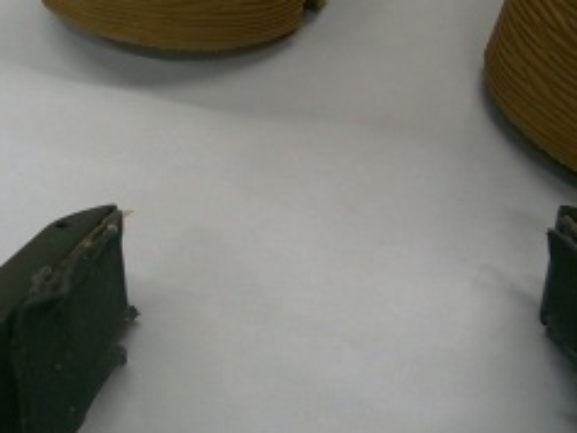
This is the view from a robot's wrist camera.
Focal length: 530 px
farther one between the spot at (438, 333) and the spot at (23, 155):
spot at (23, 155)
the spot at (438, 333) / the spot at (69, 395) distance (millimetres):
66
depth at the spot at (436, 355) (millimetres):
101
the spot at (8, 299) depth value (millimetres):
61
